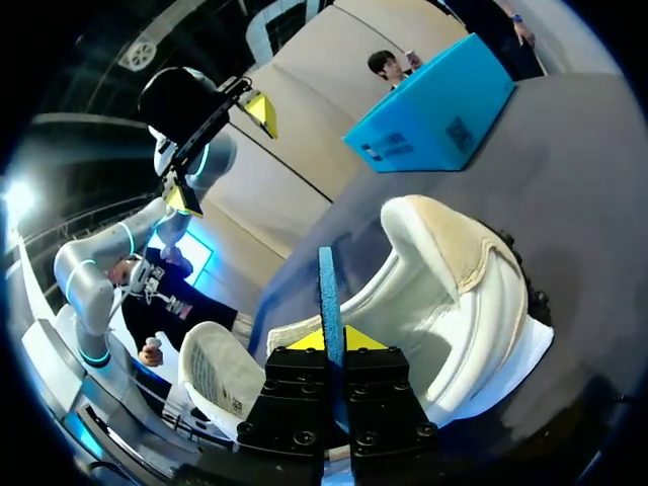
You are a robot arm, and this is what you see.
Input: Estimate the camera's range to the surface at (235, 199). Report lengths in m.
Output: The camera is separated from the surface at (235, 199) by 1.644 meters.
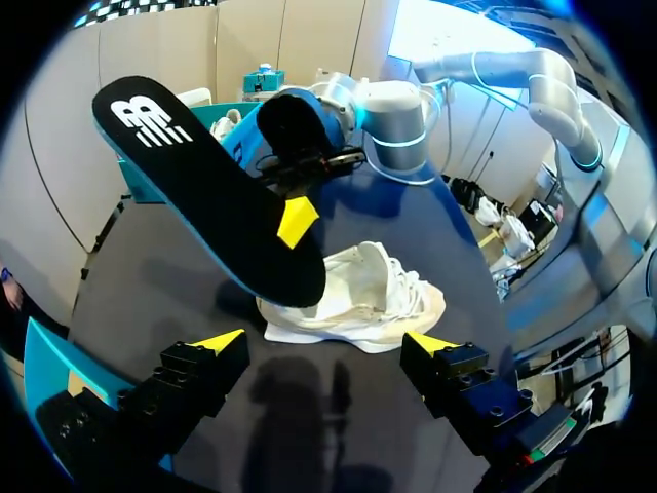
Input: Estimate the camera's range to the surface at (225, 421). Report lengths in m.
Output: The camera is separated from the surface at (225, 421) by 0.204 meters.
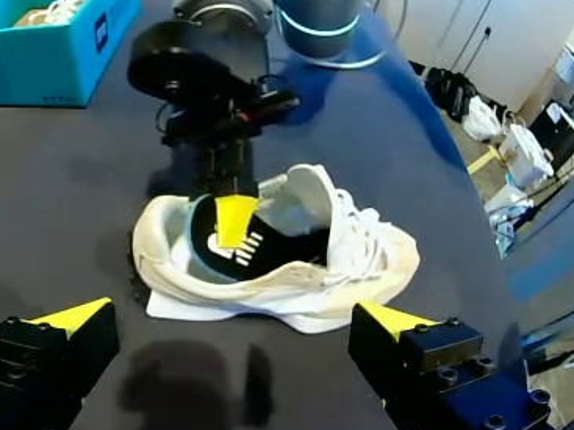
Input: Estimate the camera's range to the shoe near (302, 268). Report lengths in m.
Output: The camera is separated from the shoe near (302, 268) by 0.237 meters.
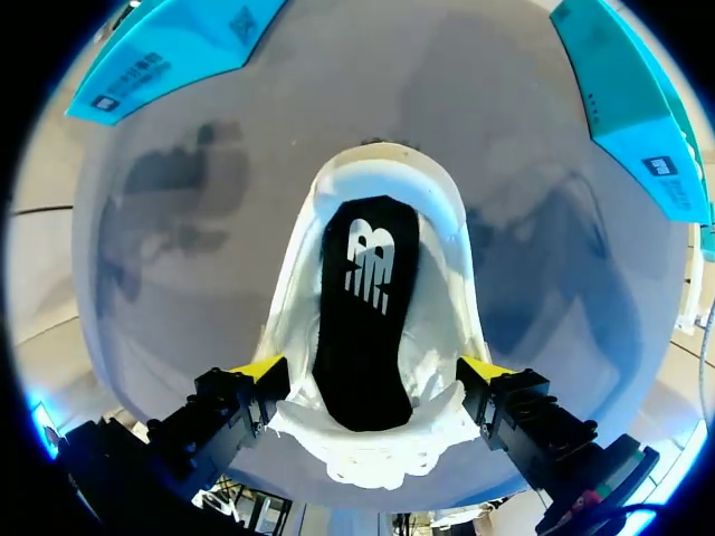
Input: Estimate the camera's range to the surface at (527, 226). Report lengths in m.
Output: The camera is separated from the surface at (527, 226) by 0.177 meters.
